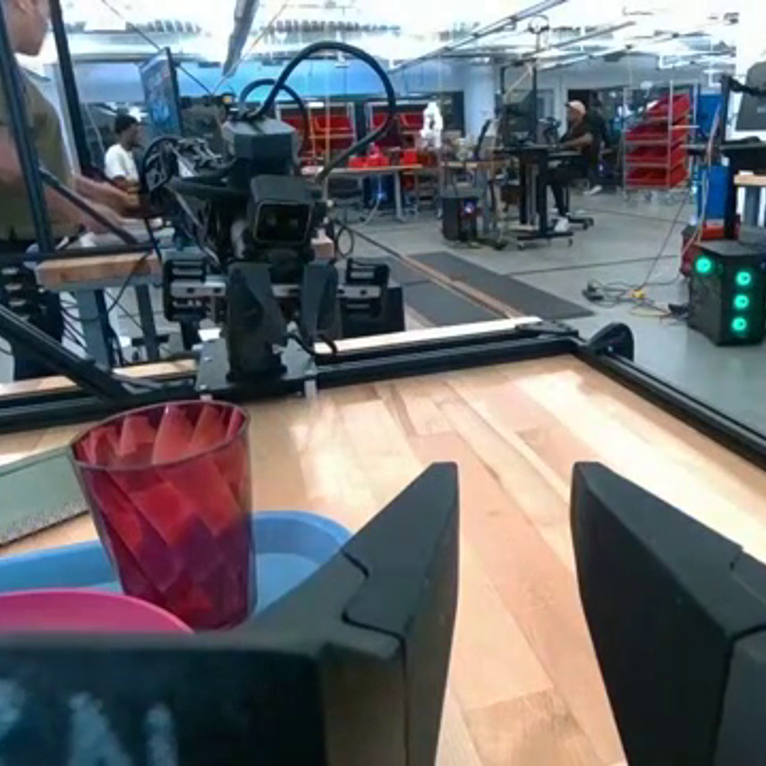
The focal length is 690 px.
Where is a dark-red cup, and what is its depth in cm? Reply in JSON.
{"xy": [175, 564], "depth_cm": 33.5}
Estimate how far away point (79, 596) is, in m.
0.34
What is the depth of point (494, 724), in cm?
30.2
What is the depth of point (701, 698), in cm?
6.5
